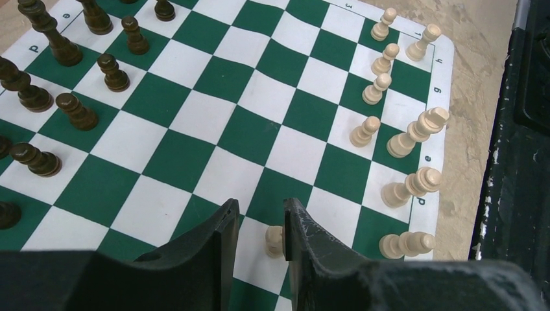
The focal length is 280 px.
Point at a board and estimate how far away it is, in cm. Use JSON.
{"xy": [229, 122], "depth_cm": 20.5}
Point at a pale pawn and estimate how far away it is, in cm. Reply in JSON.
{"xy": [361, 133], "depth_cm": 20.6}
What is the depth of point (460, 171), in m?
0.22
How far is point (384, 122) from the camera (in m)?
0.23
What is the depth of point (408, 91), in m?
0.24
